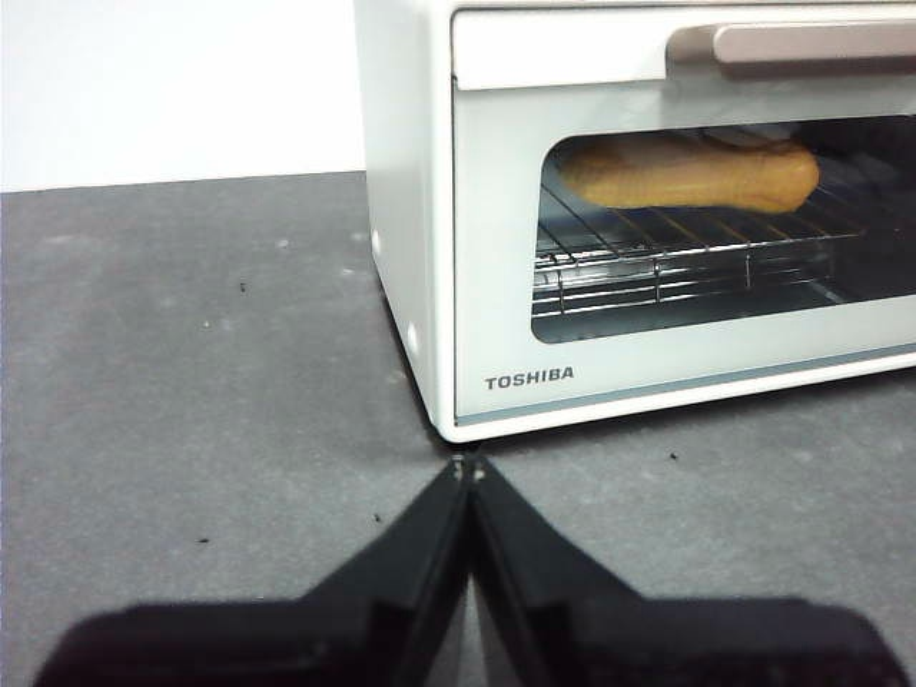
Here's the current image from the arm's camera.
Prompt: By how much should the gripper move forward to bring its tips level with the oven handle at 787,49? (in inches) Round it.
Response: Roughly 5 in ahead of the tips.

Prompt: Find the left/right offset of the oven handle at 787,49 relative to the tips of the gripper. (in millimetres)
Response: Best guess: 107 mm right.

